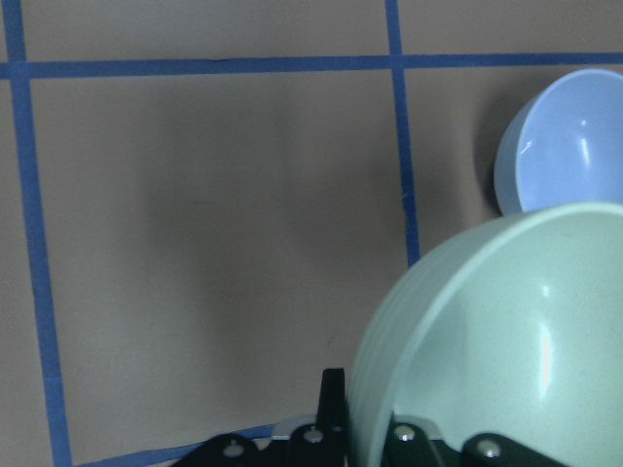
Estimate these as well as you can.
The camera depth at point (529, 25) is 351 mm.
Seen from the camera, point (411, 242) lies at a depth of 327 mm.
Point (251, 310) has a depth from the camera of 297 mm.
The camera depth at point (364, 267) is 318 mm.
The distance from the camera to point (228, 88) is 292 mm.
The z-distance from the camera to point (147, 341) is 280 mm.
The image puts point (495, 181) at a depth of 316 mm.
